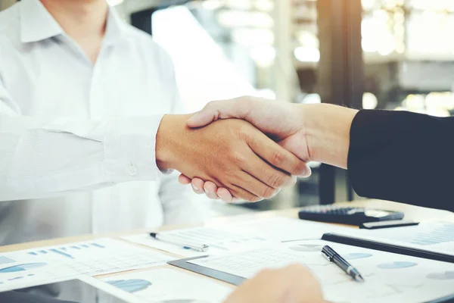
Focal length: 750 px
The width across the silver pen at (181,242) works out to 0.9 cm.
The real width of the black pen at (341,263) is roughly 1.2 cm.
